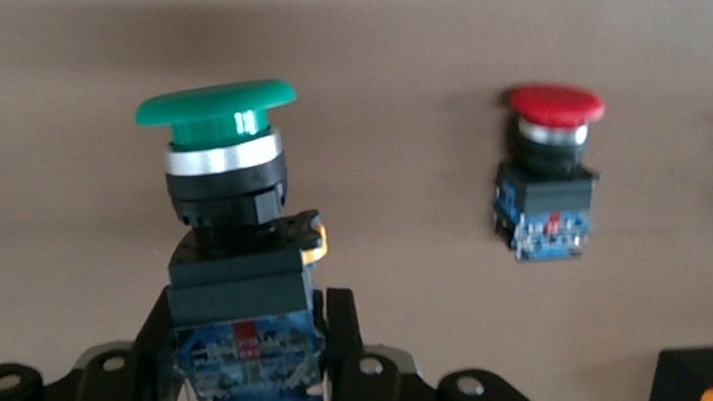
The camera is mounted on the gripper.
Q1. What size is the red-capped button near (546,106) along its longest edge in cm?
A1. 3.9 cm.

Q2. closest to cam between the red-capped button near (546,106) and the green-capped button near (221,114)?
A2. The green-capped button.

